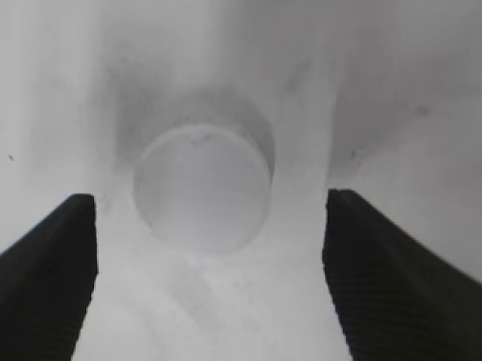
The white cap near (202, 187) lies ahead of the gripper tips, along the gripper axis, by 0.021 m.
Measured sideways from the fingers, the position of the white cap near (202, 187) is 0.002 m left.
